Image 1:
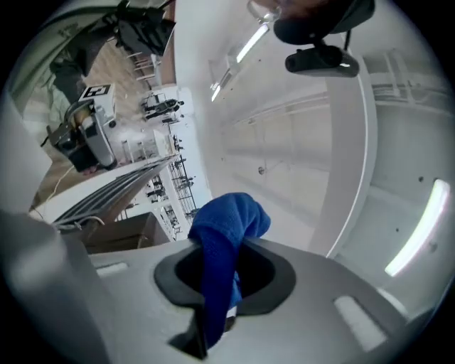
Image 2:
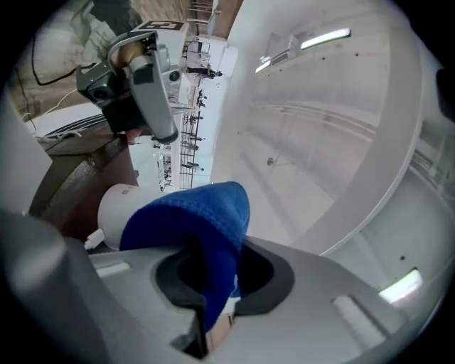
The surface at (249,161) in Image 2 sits 4.3m from the camera.
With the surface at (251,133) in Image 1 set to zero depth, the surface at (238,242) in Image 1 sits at -3.3m.
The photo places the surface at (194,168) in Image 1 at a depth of 5.9m.
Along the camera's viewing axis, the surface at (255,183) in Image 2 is 3.8m out.
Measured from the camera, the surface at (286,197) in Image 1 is 2.8m away.
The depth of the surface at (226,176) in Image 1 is 5.5m.
